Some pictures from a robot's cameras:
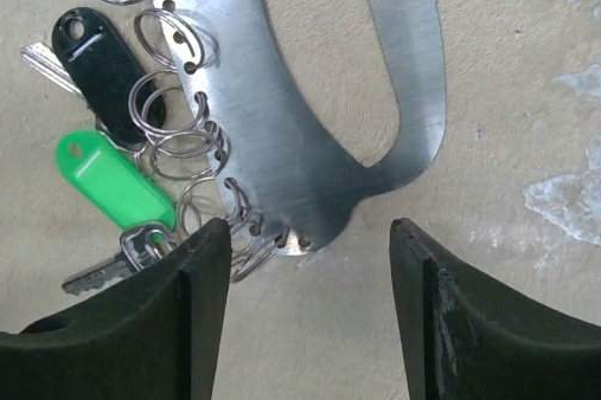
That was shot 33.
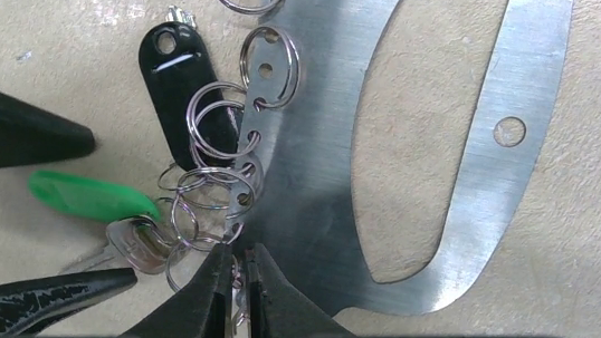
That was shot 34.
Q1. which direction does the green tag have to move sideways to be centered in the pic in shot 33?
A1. right

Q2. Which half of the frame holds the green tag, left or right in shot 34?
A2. left

